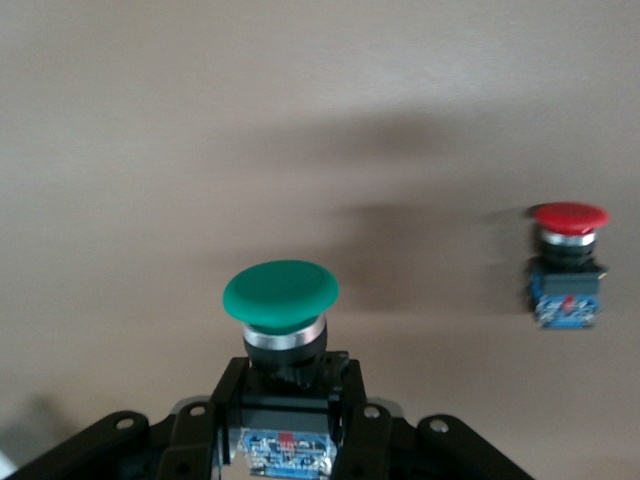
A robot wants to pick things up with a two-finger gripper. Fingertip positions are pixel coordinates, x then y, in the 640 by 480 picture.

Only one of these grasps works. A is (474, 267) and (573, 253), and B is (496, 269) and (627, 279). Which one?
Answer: B

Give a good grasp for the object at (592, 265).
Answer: [[511, 262], [615, 258]]

